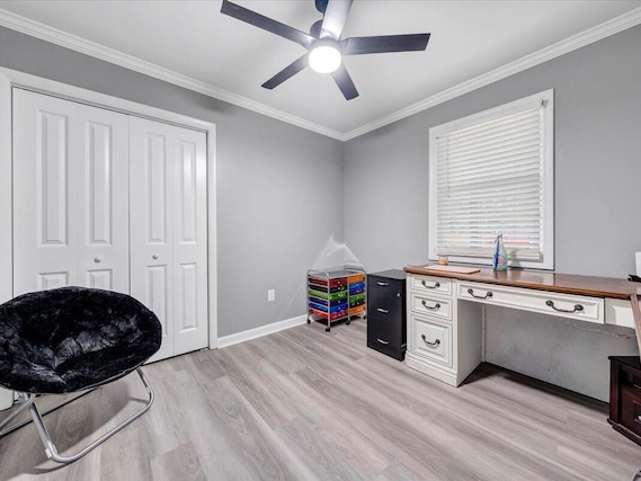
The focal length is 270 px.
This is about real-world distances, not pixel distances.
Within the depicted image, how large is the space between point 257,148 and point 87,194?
4.97ft

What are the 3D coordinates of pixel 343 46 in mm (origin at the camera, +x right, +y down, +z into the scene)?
(130, -1140, 1601)

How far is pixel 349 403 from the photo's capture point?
69.4 inches

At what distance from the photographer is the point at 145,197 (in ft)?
7.19

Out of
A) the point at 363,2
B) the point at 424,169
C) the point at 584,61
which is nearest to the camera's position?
the point at 363,2

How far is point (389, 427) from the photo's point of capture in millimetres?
1548

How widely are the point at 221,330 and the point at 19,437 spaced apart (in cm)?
136

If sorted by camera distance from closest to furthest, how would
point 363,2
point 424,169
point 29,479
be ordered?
point 29,479 → point 363,2 → point 424,169

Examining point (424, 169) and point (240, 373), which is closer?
point (240, 373)

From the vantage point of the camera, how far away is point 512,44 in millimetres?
1958

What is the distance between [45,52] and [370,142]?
9.57ft

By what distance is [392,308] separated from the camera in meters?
2.41

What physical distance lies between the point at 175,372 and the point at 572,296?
2707 millimetres

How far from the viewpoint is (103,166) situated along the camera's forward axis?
6.55ft

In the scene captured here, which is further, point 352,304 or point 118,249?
point 352,304

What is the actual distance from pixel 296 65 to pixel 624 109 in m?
2.10

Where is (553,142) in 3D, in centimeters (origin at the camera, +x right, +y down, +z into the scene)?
(169, -71, 200)

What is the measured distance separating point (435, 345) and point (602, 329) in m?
1.02

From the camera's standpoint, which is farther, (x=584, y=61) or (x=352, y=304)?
(x=352, y=304)

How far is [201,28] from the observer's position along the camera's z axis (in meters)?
1.78

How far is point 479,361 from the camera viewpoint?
230 centimetres

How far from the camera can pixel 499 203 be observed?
230cm

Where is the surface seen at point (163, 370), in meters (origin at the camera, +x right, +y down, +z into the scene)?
(-1.26, 1.04, 2.16)
